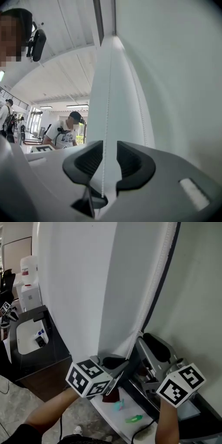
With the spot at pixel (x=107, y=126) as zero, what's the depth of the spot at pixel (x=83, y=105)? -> Looks like 112 inches.
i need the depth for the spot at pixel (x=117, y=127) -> That's 8 inches.
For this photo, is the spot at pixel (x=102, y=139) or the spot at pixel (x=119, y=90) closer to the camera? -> Pretty sure it's the spot at pixel (x=102, y=139).
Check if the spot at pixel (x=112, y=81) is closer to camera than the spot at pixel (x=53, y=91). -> Yes
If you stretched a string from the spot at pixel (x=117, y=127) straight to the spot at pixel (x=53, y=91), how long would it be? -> It's about 139 inches.
